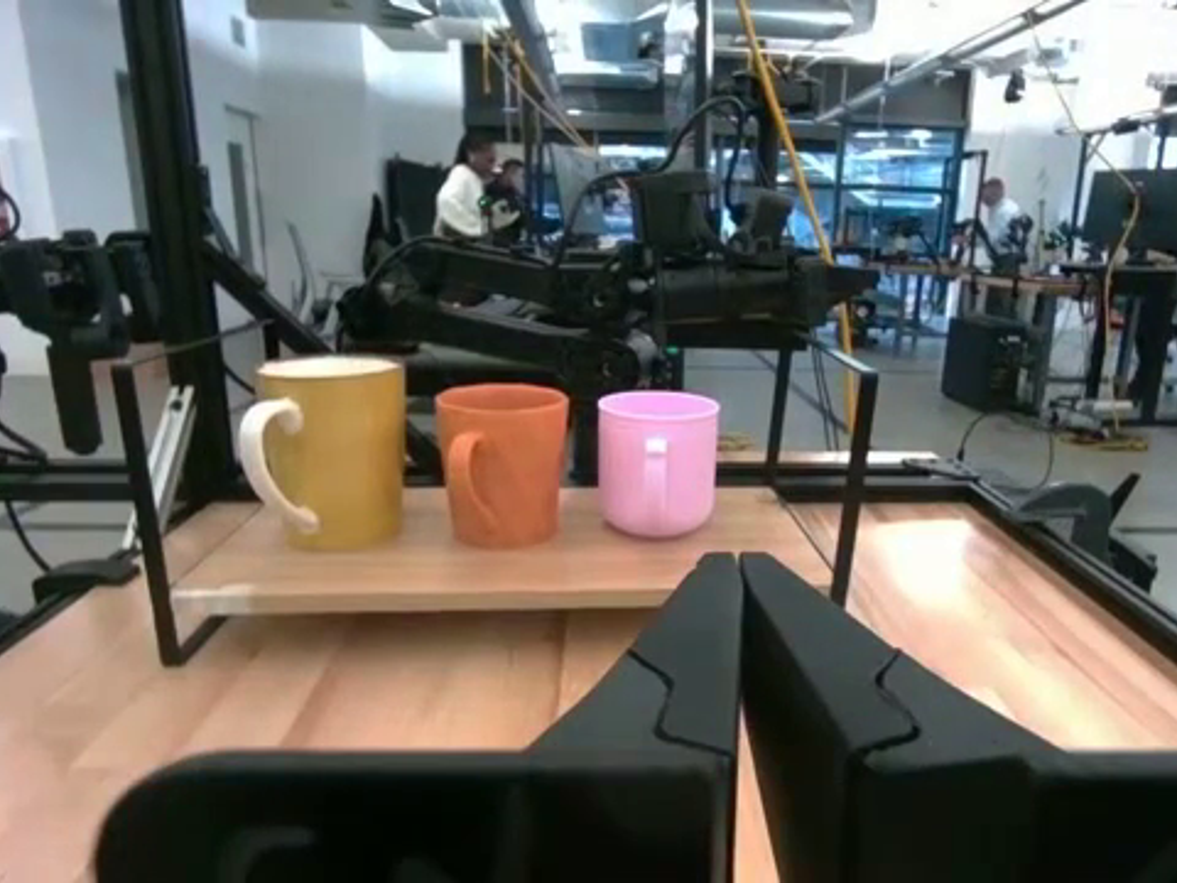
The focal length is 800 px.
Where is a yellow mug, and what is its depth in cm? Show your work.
Position in the image: (319, 440)
Edges: (239, 452), (403, 452)
Span in pixels = 403 − 239 = 164 px
Actual span ≈ 9.9 cm
Distance = focal length × actual span / span in pixels = 800 × 9.9 / 164 = 48.3 cm
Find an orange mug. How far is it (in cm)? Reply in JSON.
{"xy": [498, 418], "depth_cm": 49.8}
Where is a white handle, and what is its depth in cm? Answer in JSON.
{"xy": [270, 408], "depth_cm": 47.1}
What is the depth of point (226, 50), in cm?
486.5
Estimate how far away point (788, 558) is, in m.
0.538
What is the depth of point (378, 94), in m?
5.290
